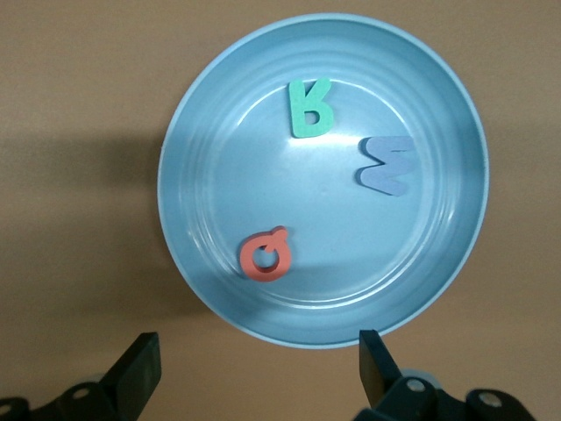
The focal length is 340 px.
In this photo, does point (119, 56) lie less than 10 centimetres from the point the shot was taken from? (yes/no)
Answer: No
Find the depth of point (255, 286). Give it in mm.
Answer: 219 millimetres
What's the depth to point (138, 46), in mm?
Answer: 193 millimetres
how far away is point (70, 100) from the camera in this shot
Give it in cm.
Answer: 19 centimetres
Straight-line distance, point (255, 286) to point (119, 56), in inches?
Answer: 6 inches
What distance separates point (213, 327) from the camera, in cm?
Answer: 23 centimetres
